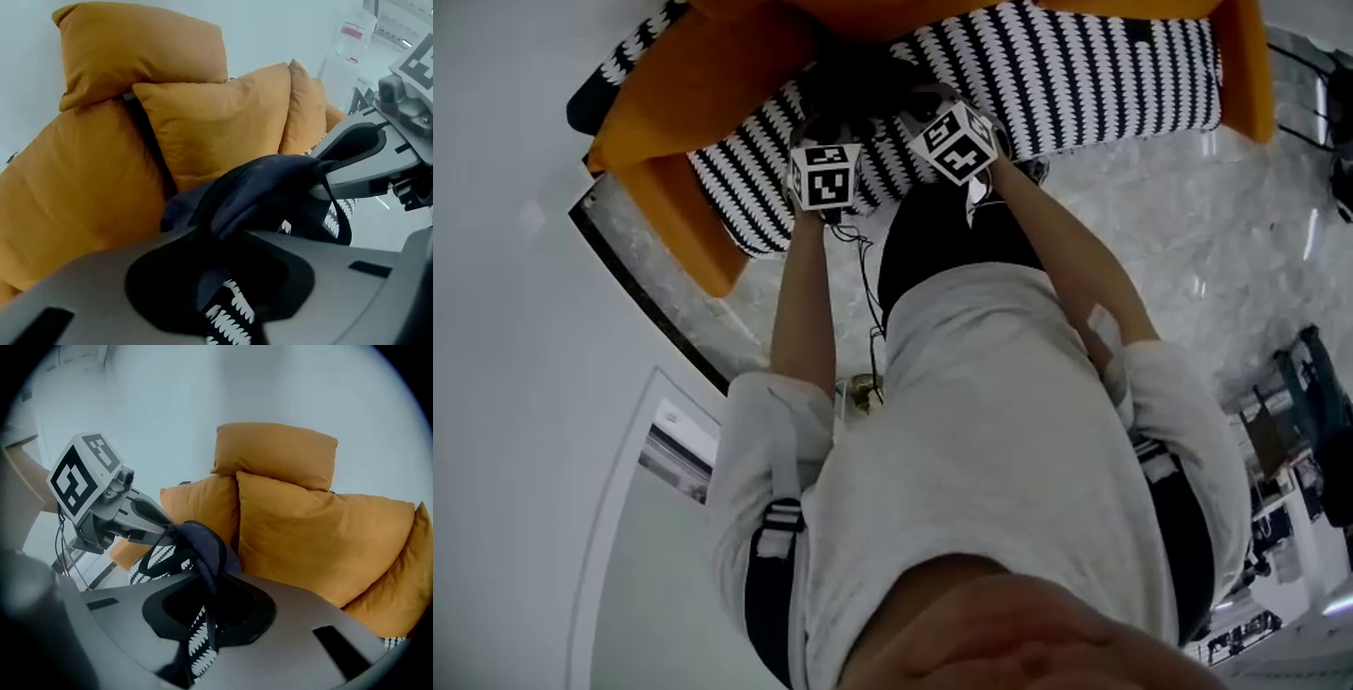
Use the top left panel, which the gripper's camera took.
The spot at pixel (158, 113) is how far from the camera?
20.1 centimetres
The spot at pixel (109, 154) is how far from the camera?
19.6 centimetres
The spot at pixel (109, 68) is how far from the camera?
13.0 centimetres
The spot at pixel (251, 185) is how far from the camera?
10.8 centimetres
